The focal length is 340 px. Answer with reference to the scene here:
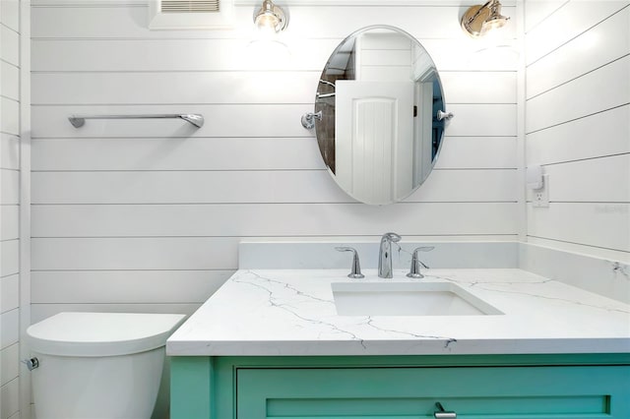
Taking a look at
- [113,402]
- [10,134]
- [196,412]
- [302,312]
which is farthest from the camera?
[10,134]

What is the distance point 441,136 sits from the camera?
126 centimetres

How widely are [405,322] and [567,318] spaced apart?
1.18ft

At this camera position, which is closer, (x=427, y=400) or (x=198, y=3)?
(x=427, y=400)

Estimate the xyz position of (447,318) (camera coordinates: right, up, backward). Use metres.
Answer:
(0.29, -0.24, -0.75)

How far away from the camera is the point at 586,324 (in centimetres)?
71

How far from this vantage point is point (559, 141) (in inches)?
43.1

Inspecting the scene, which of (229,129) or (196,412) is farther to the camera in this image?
(229,129)

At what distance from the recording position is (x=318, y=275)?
1.18 metres

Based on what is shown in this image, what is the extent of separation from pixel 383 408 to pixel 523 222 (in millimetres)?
940

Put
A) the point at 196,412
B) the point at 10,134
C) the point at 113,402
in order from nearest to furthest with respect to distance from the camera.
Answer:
1. the point at 196,412
2. the point at 113,402
3. the point at 10,134

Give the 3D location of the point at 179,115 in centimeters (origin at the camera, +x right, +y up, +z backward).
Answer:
(-47, 33, -119)

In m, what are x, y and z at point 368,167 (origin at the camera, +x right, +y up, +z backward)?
(0.20, 0.15, -1.26)

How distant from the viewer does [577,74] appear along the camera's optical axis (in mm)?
1013

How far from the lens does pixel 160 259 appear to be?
50.8 inches

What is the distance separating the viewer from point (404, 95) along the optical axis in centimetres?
125

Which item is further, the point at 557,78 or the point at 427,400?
the point at 557,78

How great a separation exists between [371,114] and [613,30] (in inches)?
26.9

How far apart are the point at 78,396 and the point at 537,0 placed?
1.91 meters

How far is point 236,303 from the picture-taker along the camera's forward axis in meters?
0.86

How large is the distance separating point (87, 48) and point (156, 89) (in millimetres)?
298

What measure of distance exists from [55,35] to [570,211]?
189 centimetres

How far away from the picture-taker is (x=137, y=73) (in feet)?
4.20
